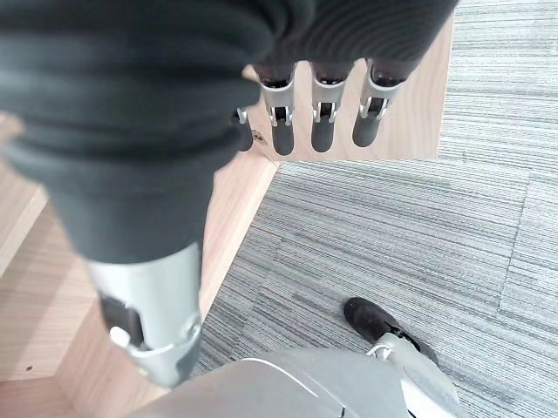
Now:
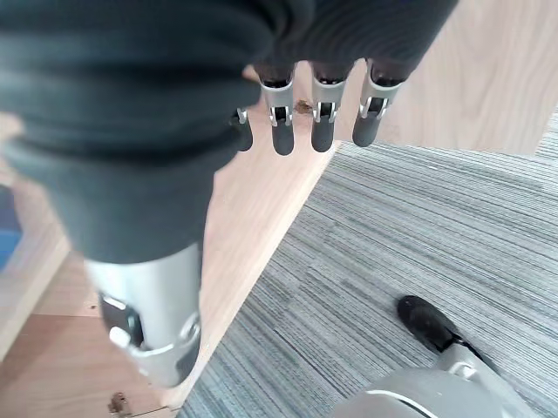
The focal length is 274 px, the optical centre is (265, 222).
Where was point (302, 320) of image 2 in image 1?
[260, 339]
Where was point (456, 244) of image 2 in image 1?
[387, 243]
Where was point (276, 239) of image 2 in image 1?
[225, 265]
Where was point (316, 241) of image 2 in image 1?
[265, 260]
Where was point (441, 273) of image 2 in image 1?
[377, 272]
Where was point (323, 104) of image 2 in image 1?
on the gripper
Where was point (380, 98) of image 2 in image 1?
on the gripper
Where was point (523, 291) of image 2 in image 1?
[446, 277]
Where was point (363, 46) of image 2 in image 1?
on the gripper
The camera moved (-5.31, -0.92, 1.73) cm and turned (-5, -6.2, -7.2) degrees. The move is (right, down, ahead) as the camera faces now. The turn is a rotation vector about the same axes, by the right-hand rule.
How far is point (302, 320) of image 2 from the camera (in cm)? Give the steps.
Same point in image 1: (260, 339)
Lens distortion: small
Corrected for the turn = (260, 339) rotated by (5, 6.2, 7.2) degrees = (277, 312)
Parallax in x = 277 - 302 = -25 px
Pixels from centre = 277 - 265 = 12 px
Depth = (focal length * move right - pixels from centre * move ahead) / parallax = (274 * (-5.31) - 12 * 1.73) / (-25) = (-1454.94 - 20.76) / (-25) = -1475.7 / (-25) = 59.0 cm
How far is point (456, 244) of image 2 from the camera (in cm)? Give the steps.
Same point in image 1: (387, 243)
Lens distortion: small
Corrected for the turn = (387, 243) rotated by (5, 6.2, 7.2) degrees = (421, 237)
Parallax in x = 421 - 456 = -35 px
Pixels from centre = 421 - 265 = 156 px
Depth = (focal length * move right - pixels from centre * move ahead) / parallax = (274 * (-5.31) - 156 * 1.73) / (-35) = (-1454.94 - 269.88) / (-35) = -1724.82 / (-35) = 49.3 cm
